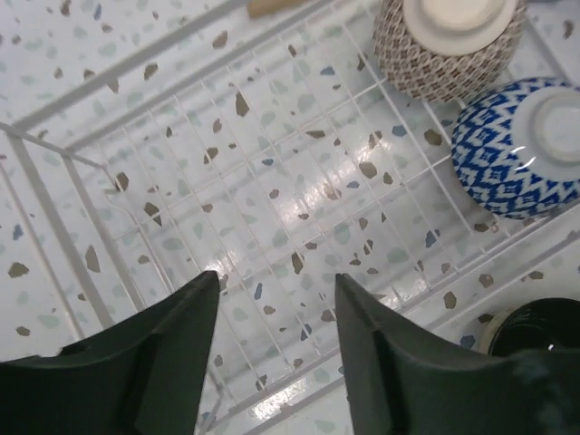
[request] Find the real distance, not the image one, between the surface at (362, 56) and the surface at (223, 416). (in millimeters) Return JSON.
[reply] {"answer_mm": 370}
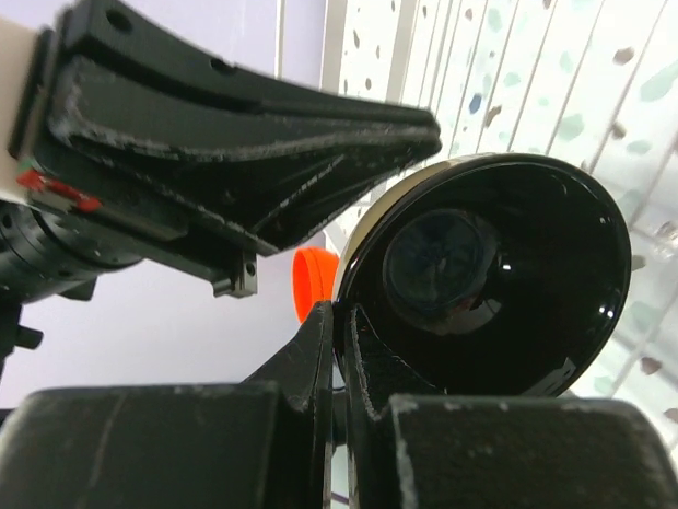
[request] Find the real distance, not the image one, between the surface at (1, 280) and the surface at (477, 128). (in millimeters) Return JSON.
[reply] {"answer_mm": 302}
